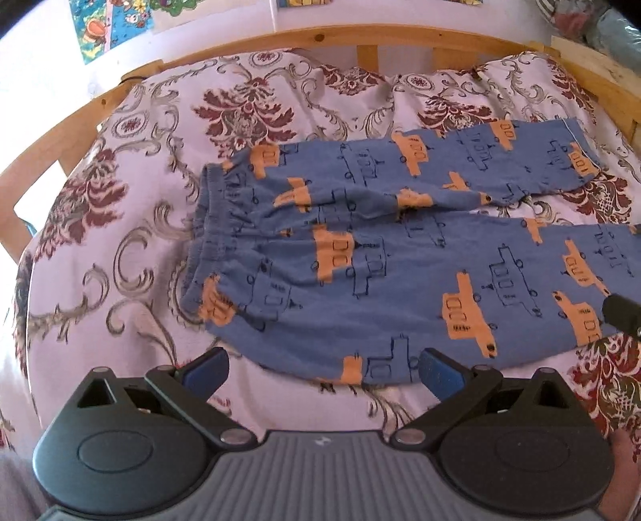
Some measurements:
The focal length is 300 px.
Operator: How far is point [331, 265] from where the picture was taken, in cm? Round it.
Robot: 30 centimetres
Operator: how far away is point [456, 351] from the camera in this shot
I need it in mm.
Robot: 224 millimetres
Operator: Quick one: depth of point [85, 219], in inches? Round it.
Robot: 9 inches
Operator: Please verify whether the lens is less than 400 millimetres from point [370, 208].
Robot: Yes
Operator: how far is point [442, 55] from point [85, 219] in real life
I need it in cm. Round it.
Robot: 79 centimetres
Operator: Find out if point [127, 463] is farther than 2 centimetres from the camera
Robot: Yes
